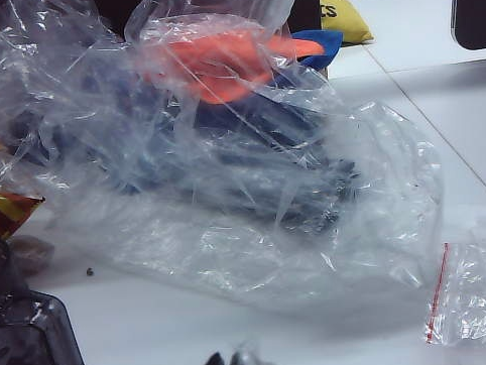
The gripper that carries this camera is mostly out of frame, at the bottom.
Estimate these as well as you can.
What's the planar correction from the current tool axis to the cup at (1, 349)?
In the end effector's frame, pointing the fingers straight at the cup at (1, 349) calls for a shift of 125 millimetres to the left and 110 millimetres down.
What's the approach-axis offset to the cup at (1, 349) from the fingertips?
That'd be 84 millimetres.
